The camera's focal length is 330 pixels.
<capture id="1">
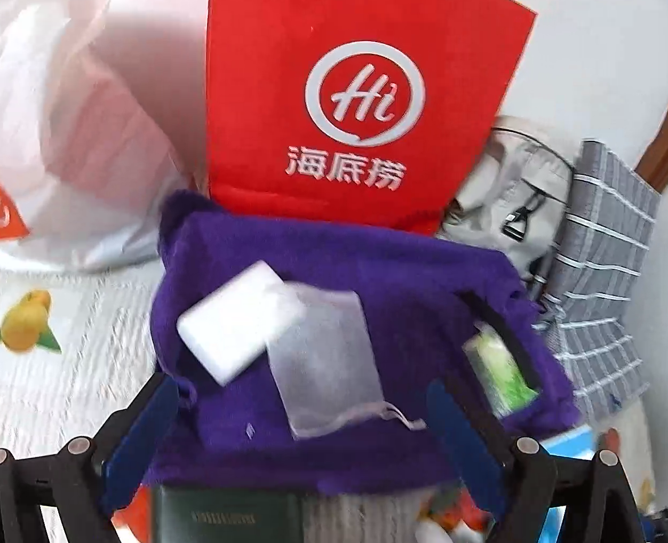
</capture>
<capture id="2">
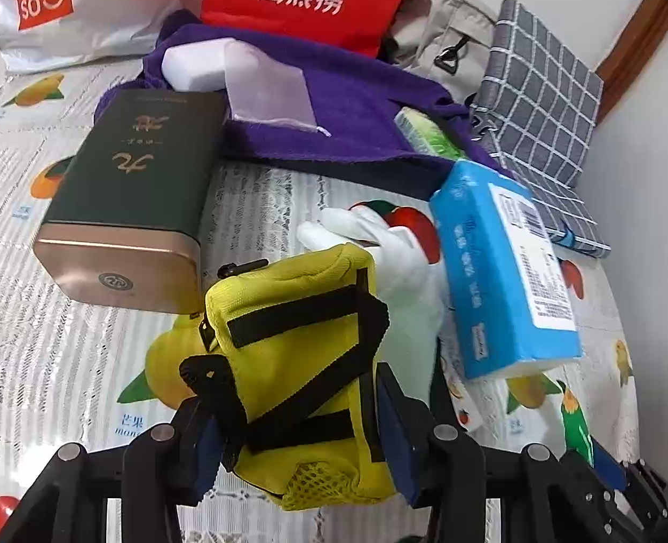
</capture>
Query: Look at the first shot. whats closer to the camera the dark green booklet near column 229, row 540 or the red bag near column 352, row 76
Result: the dark green booklet
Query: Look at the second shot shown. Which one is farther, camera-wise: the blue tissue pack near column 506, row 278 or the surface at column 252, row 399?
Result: the blue tissue pack near column 506, row 278
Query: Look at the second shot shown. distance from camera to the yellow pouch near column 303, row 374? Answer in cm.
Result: 10.6 cm
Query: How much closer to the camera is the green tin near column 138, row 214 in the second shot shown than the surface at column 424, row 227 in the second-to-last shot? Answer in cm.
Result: 20.3 cm
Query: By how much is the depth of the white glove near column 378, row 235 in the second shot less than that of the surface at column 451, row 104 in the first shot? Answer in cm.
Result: 3.8 cm
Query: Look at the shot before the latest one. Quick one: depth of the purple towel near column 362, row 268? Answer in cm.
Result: 30.6 cm
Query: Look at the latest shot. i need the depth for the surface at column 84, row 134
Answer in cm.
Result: 19.6 cm
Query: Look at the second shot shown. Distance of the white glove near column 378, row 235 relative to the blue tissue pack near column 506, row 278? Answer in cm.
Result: 8.6 cm
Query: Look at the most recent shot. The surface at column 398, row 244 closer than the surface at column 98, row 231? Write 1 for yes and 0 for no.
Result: 0
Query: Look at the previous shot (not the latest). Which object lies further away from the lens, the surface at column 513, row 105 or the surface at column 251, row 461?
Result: the surface at column 513, row 105
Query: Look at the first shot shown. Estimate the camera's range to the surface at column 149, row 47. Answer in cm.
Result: 22.6 cm
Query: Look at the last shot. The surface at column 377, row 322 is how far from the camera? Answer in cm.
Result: 11.2 cm
